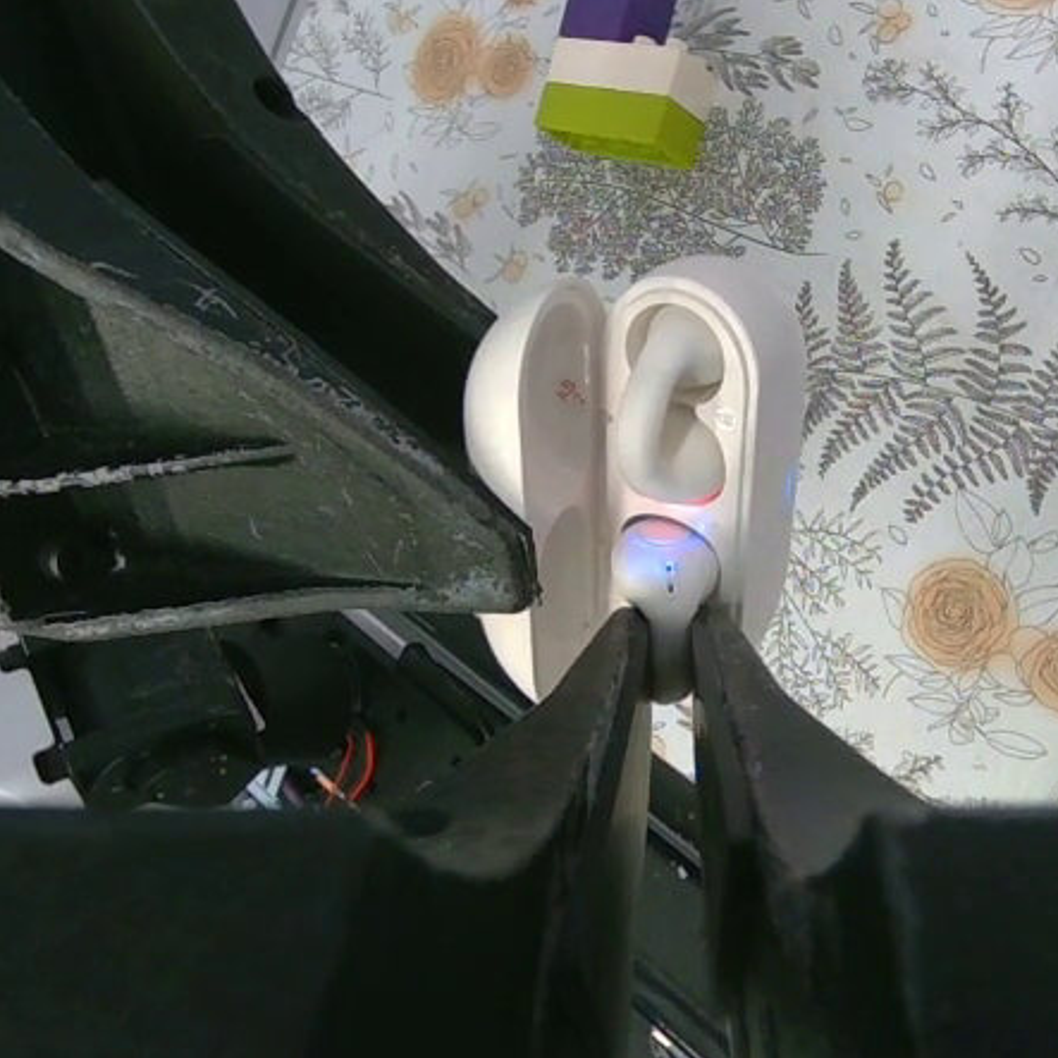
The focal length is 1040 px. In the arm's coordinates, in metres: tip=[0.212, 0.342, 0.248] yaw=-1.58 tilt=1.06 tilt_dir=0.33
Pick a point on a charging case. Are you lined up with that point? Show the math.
Charging case: at (631, 438)
Spot straight below the gripper: (670, 633)
Gap right in the picture ≈ 0.005 m (as if seen from straight overhead; perspective puts the point's pixel left of the landing spot)
Gap up in the picture ≈ 0.026 m
Picture right, in the arm's axes = (cos(yaw), sin(yaw)) = (cos(-1.58), sin(-1.58)) = (-0.009, -1.000)
Picture up, in the arm's axes = (-sin(yaw), cos(yaw)) = (1.000, -0.009)
Move = gap right × picture right + gap up × picture up = 0.005 × (-0.009, -1.000) + 0.026 × (1.000, -0.009) = (0.026, -0.005) m
Goal = tip + move = (0.212, 0.342) + (0.026, -0.005) = (0.238, 0.337) m
Distance to move = √(0.026² + (-0.005)²) = 0.026 m
Lined up (within 0.02 m)? 0.026 ≥ 0.02, so no
